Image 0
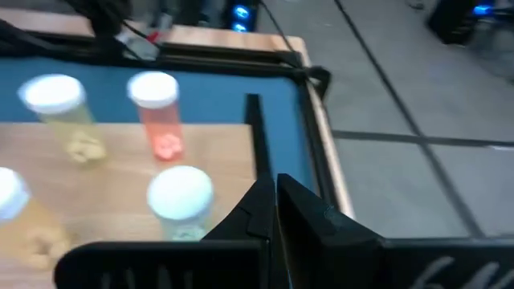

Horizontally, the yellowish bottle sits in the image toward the left.
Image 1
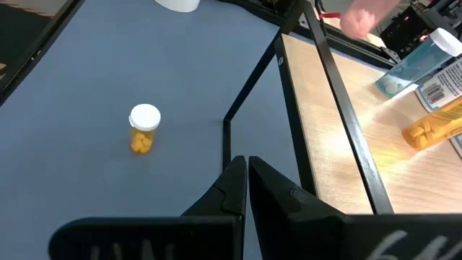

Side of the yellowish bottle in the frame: right.
